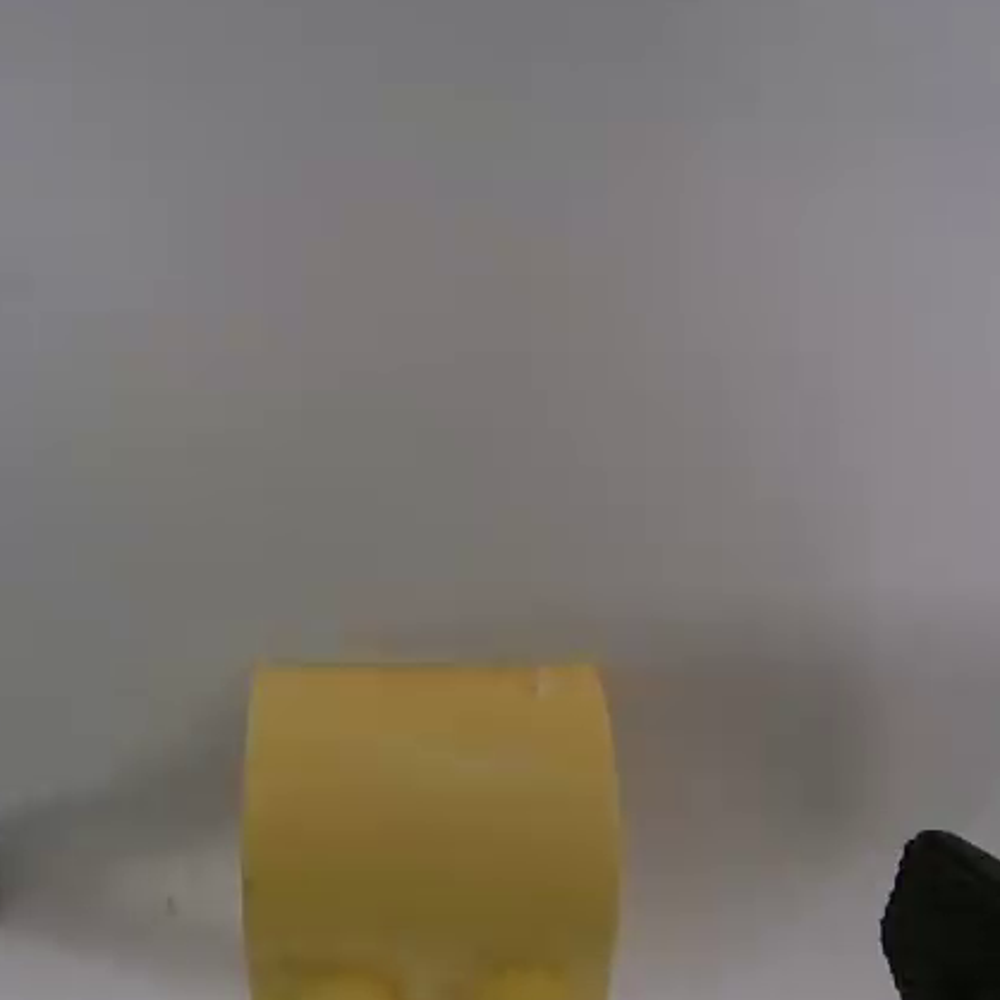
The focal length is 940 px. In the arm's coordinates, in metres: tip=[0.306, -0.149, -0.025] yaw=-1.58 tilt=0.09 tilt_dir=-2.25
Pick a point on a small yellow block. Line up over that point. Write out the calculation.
Small yellow block: pixel (429, 797)
Going straight down, the gripper lands at: (441, 890)
Gap right in the picture ~ -0.001 m
Gap up in the picture ~ 0.019 m
Picture right, in the arm's axes = (cos(yaw), sin(yaw)) = (cos(-1.58), sin(-1.58)) = (-0.009, -1.000)
Picture up, in the arm's axes = (-sin(yaw), cos(yaw)) = (1.000, -0.009)
Move = gap right * picture right + gap up * picture up = -0.001 * (-0.009, -1.000) + 0.019 * (1.000, -0.009) = (0.019, 0.001) m
Target = tip + move = (0.306, -0.149) + (0.019, 0.001) = (0.325, -0.148) m
Distance to move = sqrt(0.019**2 + 0.001**2) = 0.019 m
Lined up before moving (within 0.02 m)? 0.019 < 0.02, so yes
